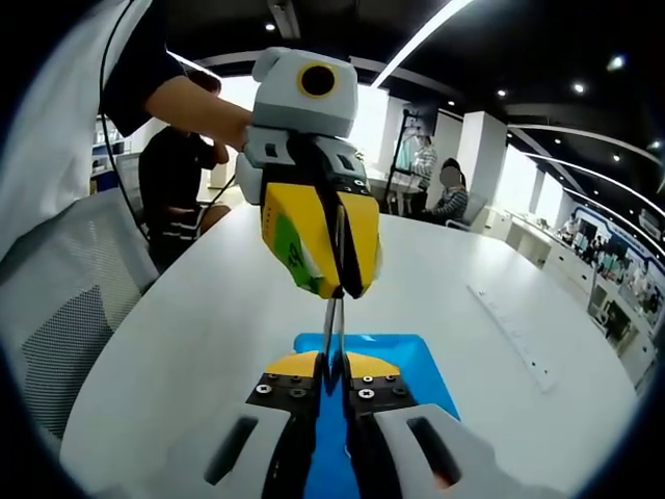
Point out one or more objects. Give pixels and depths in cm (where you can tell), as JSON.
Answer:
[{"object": "mesh chair", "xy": [73, 342]}, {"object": "container", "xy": [404, 360], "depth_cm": 19.5}]

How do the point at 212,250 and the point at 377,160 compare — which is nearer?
the point at 212,250

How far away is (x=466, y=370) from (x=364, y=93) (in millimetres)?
4645

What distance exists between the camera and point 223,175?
353.8 cm

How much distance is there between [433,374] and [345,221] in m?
0.157

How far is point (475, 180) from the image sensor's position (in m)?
3.256

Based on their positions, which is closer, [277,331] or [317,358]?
[317,358]

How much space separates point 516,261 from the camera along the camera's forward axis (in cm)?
63.6

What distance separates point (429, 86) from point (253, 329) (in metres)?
4.532

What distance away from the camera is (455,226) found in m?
1.885

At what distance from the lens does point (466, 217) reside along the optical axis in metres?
1.885

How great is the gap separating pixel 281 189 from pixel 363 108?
177.40 inches

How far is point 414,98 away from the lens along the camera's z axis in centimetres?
343.3

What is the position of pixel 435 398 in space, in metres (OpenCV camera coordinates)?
(0.085, 0.121, 0.140)

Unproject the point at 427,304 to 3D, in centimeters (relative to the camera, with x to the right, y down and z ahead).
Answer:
(15.2, 8.2, 32.9)

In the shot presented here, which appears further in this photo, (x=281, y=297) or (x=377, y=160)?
(x=377, y=160)

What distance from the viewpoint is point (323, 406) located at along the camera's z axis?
159 mm

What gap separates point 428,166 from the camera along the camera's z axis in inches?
81.46
